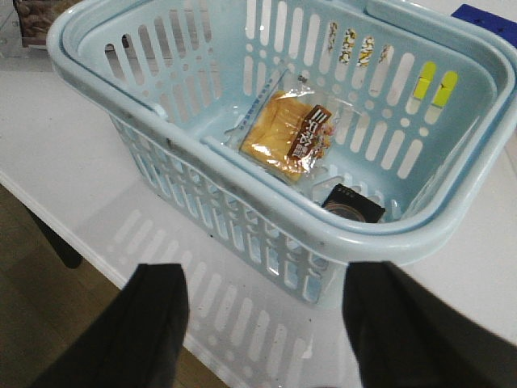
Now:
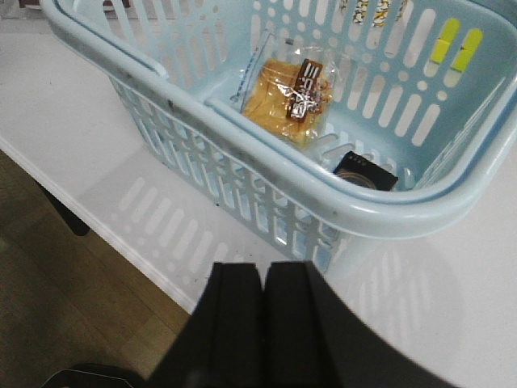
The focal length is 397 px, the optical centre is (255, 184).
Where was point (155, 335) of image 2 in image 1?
hidden
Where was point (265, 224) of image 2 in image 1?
[258, 254]
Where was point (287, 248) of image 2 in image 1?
[279, 278]
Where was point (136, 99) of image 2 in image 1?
[135, 136]
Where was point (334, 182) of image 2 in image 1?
[321, 214]
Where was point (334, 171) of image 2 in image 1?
[324, 203]
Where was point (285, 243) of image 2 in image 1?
[277, 273]
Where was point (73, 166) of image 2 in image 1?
[71, 198]
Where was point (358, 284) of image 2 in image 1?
hidden
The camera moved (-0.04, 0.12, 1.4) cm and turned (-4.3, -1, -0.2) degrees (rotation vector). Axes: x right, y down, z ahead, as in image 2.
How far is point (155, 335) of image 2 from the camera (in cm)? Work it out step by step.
Same point in image 1: hidden, so can't triangulate
Depth by eye ≈ 111.6 cm
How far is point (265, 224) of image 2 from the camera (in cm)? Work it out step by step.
Same point in image 1: (258, 254)
Lens distortion: small
With the camera's turn undone = (258, 254) rotated by (4.3, 1, 0.2) degrees = (265, 224)
Shift in x = 265 - 265 = 0 px, too small to triangulate
Depth by eye ≈ 35.9 cm
